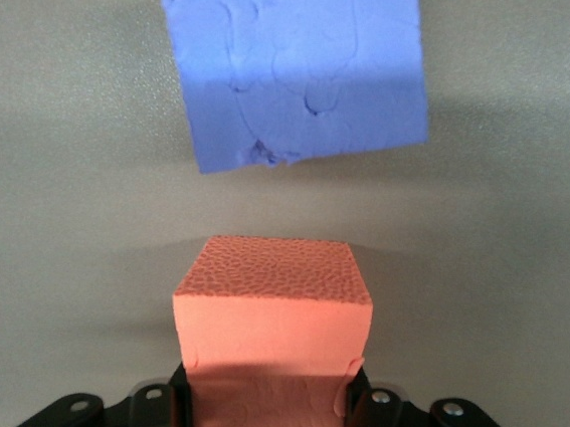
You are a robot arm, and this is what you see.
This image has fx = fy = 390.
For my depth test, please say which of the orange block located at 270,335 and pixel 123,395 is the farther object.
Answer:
That would be pixel 123,395.
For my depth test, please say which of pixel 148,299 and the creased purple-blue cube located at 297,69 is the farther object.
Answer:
That would be pixel 148,299.
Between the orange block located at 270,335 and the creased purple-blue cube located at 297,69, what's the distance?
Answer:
Around 7.3cm.
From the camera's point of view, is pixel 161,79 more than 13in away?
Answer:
no
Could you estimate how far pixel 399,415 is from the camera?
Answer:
It's about 10.4cm away.
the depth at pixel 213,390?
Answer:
Around 11.7cm.
